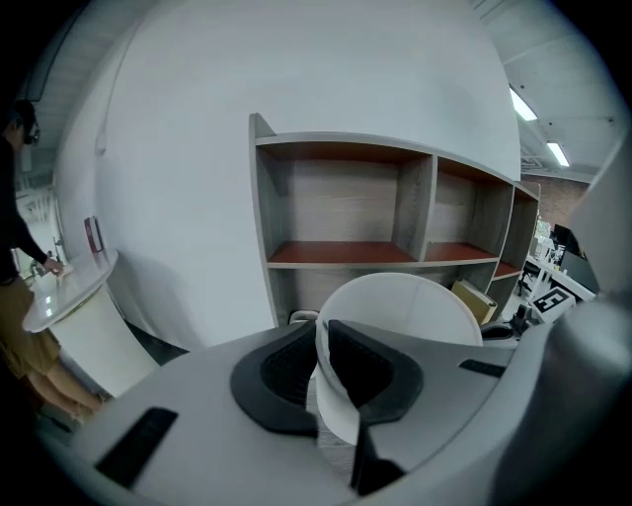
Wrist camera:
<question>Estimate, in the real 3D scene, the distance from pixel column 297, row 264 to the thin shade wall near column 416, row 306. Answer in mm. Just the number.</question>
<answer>195</answer>
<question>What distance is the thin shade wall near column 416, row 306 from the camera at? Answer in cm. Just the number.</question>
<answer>14.1</answer>
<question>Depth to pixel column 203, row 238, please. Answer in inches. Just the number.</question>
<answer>15.5</answer>
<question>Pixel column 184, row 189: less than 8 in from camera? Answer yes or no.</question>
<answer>No.</answer>
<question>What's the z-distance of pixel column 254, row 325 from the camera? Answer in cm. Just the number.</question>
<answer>51.2</answer>
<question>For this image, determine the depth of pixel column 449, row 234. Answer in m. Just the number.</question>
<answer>0.379</answer>
